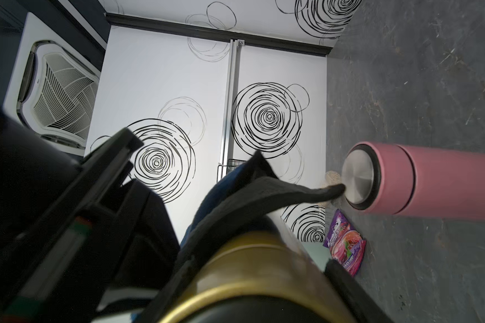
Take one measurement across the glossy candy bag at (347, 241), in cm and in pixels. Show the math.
True size ~ 10.5 cm
Edges: (331, 255), (358, 232)
Apparent size = sqrt((358 - 331)**2 + (255 - 232)**2) = 35 px
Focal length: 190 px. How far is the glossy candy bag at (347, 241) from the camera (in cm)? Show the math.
Distance = focal length * true size / apparent size = 190 * 10.5 / 35 = 57.0 cm
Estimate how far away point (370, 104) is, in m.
0.509
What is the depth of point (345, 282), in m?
0.077
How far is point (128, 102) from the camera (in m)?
0.762
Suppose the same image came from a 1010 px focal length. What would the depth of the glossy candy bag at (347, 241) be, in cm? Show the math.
Distance = focal length * true size / apparent size = 1010 * 10.5 / 35 = 303.0 cm
